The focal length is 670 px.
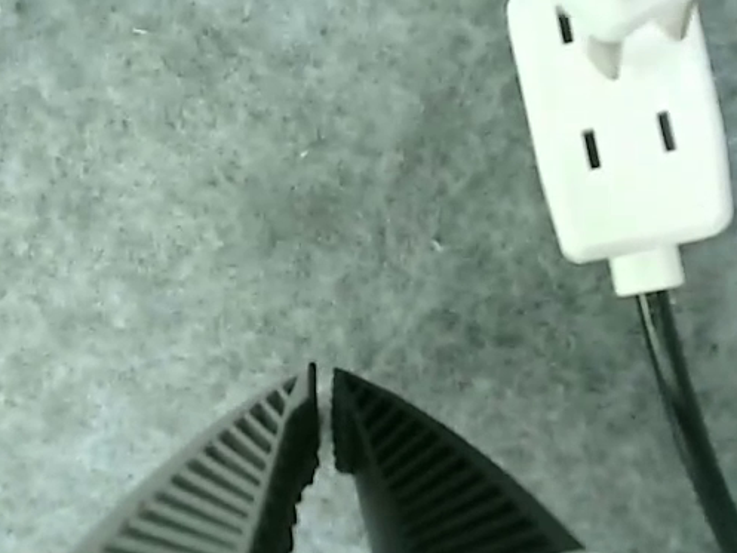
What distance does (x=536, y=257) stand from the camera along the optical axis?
0.134 metres

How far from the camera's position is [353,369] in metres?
0.143

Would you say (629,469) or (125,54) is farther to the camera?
(125,54)

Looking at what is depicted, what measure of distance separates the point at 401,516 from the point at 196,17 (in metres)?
0.116

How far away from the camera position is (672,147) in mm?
107

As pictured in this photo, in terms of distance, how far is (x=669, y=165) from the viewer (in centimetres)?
10.7

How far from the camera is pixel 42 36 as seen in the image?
15.8 centimetres

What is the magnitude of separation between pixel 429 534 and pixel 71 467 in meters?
0.109

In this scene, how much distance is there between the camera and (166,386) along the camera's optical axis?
0.503 feet

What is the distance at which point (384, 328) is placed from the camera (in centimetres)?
14.1

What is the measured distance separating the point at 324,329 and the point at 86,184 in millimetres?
65

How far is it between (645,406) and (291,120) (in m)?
0.093

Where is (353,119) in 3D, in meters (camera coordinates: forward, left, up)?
(0.141, 0.003, 0.033)

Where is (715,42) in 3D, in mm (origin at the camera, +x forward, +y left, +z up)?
(124, -65, 44)

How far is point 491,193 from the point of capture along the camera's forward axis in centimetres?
13.5

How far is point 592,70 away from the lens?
0.110 m

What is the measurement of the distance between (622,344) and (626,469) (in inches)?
0.97

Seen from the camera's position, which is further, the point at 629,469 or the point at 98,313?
the point at 98,313

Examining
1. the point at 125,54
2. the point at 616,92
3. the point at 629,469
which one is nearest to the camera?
the point at 616,92

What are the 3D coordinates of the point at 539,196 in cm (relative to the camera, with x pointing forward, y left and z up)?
(13.3, -3.4, 1.6)

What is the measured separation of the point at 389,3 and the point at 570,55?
0.044 m

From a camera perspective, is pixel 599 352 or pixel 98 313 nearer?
pixel 599 352

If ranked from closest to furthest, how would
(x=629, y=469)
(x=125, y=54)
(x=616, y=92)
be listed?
(x=616, y=92)
(x=629, y=469)
(x=125, y=54)
